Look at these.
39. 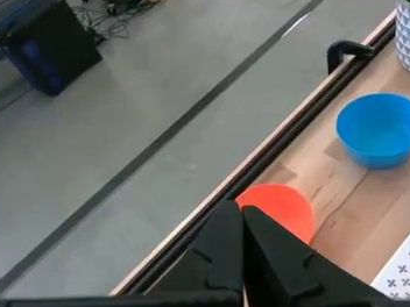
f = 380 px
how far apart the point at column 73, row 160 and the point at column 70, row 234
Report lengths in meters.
0.50 m
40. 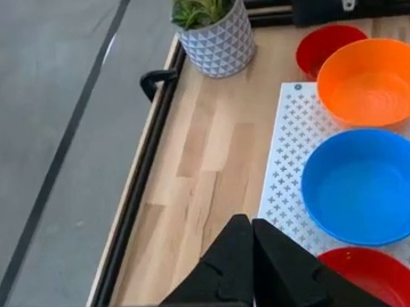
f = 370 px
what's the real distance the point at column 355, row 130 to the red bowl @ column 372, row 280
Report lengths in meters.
0.15 m
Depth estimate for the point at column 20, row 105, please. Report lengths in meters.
2.35 m
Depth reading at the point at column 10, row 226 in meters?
1.88 m
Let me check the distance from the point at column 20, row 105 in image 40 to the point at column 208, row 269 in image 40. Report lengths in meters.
2.57 m
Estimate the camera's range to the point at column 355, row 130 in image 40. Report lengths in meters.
0.37 m
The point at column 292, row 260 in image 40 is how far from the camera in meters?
0.08 m
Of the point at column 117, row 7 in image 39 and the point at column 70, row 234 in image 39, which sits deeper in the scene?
The point at column 117, row 7 in image 39
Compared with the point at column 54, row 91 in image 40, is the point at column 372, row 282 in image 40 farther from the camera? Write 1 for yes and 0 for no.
0
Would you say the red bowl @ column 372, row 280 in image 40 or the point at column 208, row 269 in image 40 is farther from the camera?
The red bowl @ column 372, row 280 in image 40
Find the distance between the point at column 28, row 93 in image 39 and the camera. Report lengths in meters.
2.77 m
